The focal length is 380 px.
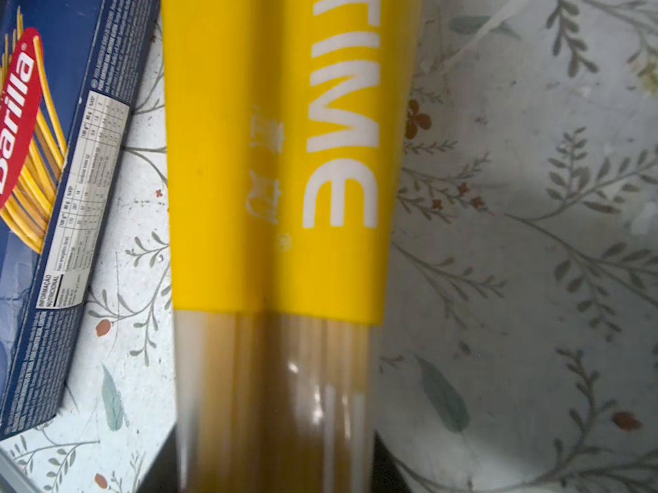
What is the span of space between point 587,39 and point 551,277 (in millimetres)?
75

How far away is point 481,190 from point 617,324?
5.4 cm

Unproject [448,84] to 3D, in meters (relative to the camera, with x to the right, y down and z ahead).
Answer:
(0.044, -0.057, 0.144)

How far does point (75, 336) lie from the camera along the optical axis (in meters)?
0.189

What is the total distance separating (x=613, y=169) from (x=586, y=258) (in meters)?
0.028

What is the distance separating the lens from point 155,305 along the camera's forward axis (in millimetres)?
180

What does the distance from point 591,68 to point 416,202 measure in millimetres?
68

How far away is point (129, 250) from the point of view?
18.3cm

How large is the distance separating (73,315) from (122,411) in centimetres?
5.1

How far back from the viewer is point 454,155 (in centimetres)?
14.5

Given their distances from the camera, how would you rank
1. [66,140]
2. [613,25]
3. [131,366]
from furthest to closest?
[131,366] → [66,140] → [613,25]

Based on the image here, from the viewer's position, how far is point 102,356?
0.620 feet

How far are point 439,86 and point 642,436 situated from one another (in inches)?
4.74

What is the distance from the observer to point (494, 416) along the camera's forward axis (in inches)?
5.70

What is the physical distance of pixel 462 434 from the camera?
0.484 feet

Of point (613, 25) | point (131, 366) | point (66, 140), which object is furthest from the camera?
point (131, 366)

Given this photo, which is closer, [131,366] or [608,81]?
[608,81]

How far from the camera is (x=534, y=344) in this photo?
14.1cm

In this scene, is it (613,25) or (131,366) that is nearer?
(613,25)

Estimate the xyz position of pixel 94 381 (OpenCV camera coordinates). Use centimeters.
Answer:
(-12.3, 6.6, 19.1)

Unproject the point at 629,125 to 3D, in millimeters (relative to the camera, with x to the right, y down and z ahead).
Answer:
(93, -37, 132)

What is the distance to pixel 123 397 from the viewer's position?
0.186 m
